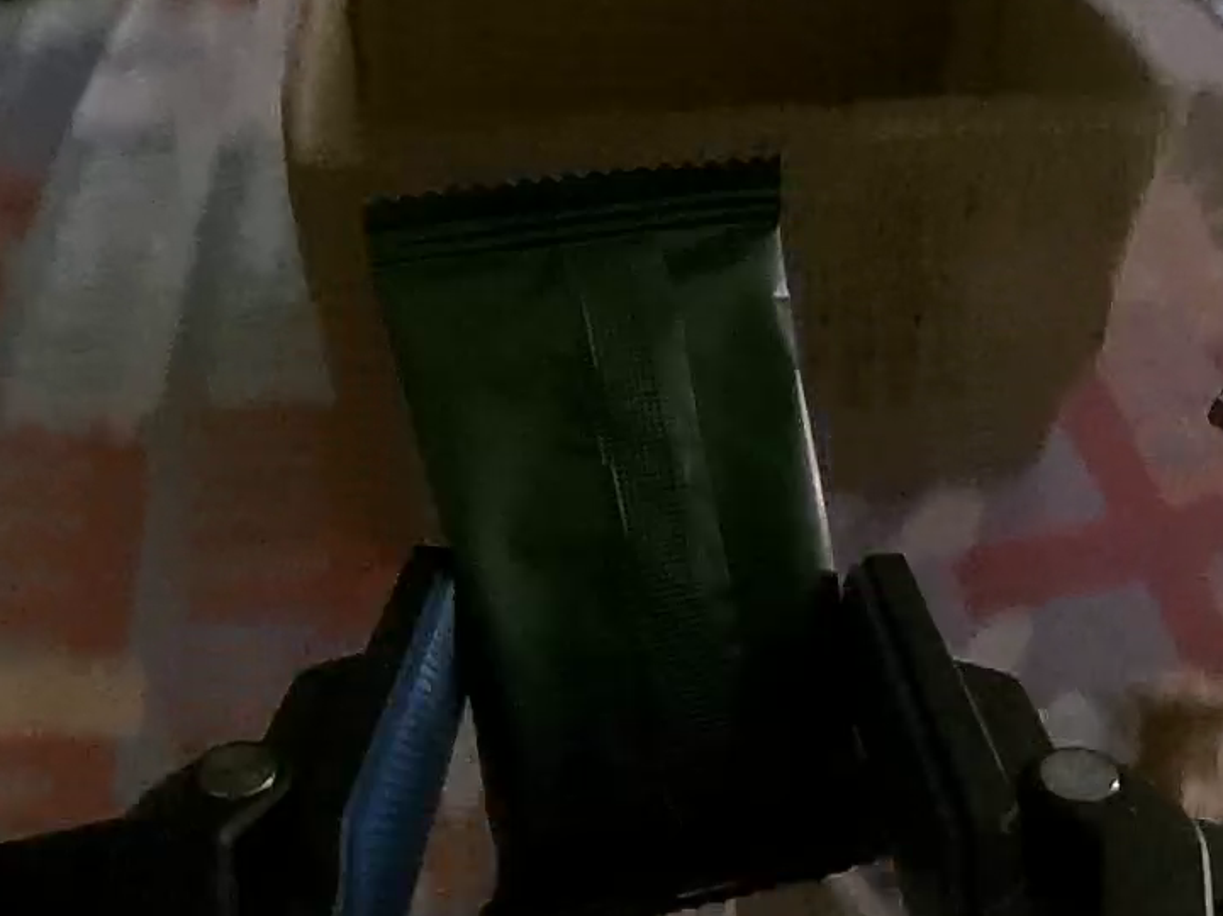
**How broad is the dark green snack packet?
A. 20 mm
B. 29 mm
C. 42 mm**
C

